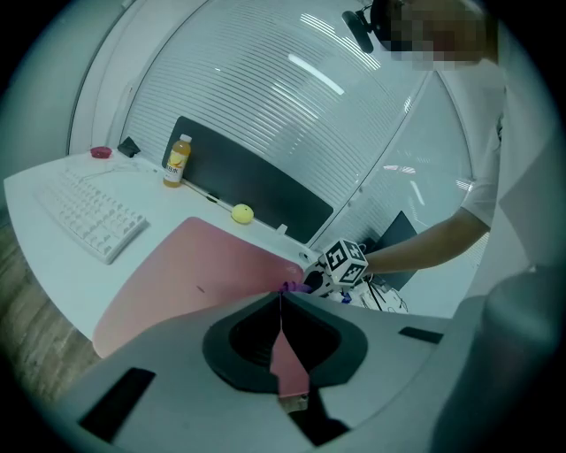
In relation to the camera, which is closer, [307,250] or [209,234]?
[209,234]

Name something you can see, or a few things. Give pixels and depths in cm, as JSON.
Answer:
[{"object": "dark panel", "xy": [257, 181], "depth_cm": 52.7}]

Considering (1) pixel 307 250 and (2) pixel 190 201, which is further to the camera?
(1) pixel 307 250

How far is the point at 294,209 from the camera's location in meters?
0.595

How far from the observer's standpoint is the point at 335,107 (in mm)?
436

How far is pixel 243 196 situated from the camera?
55.2 centimetres

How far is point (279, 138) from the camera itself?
488 mm

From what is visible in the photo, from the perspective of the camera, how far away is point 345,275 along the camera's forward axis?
0.823 feet

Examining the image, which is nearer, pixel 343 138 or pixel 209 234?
pixel 209 234

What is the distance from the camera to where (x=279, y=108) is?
43.1 centimetres

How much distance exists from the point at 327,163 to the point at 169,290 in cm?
67.7

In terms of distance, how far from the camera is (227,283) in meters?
0.274

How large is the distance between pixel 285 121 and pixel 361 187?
468 mm

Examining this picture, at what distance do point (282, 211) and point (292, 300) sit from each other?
52.1 cm

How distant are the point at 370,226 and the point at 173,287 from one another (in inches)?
36.26

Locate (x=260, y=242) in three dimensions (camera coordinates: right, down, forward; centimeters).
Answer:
(-7.4, 5.9, 49.2)

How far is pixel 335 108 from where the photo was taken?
1.436ft

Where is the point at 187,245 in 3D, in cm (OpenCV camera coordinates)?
(-22.4, 4.5, 28.6)
